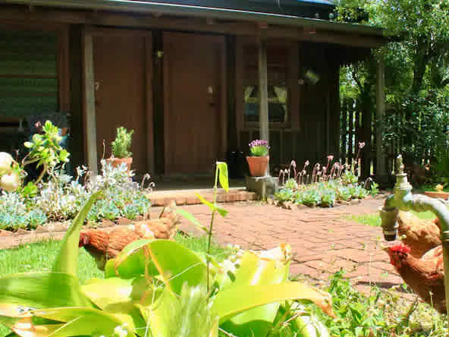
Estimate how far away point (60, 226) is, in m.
5.125
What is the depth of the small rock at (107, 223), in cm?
524.0
